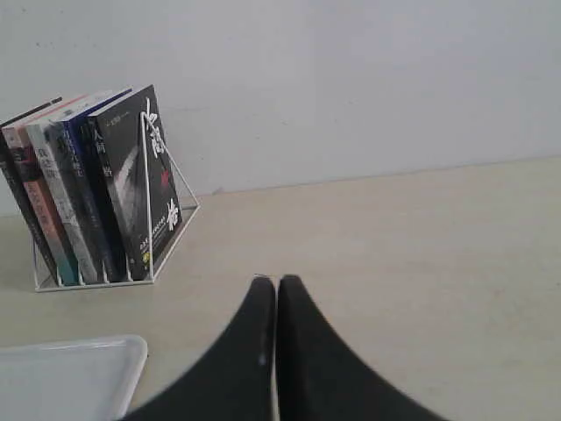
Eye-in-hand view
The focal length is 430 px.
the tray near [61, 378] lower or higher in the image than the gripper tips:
lower
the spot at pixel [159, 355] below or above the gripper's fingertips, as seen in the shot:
below
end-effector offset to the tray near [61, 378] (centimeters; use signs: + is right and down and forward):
(-19.6, 22.8, 21.7)
